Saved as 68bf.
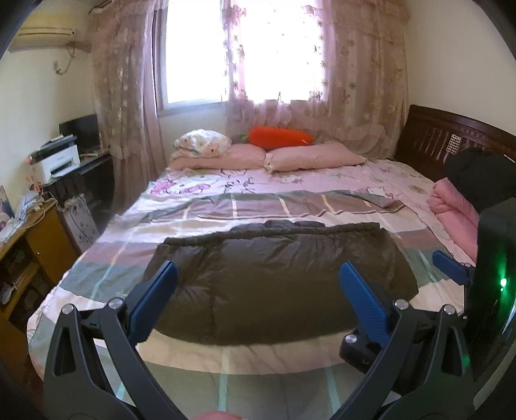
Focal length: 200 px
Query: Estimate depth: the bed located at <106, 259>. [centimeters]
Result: 46.7
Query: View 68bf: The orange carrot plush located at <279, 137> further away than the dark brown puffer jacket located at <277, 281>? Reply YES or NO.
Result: YES
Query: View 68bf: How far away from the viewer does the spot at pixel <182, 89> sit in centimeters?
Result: 127.3
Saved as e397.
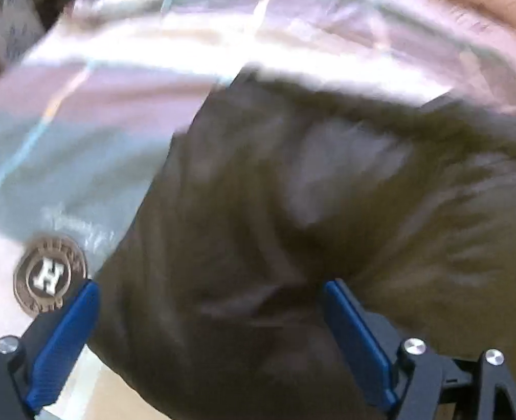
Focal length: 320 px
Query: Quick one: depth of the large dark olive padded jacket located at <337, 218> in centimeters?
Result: 14.0
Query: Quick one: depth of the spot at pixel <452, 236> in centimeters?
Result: 13.7
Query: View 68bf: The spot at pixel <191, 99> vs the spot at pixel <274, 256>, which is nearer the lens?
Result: spot at pixel <274, 256>
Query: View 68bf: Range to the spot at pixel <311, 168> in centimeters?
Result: 109.4
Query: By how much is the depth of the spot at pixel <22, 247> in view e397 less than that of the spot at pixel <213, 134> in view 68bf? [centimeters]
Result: 93.5
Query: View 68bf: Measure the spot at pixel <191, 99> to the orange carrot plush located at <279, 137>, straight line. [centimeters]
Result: 74.6
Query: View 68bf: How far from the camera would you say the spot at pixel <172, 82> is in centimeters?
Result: 123.5
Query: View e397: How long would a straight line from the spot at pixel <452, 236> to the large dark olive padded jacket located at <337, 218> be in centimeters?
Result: 6.4
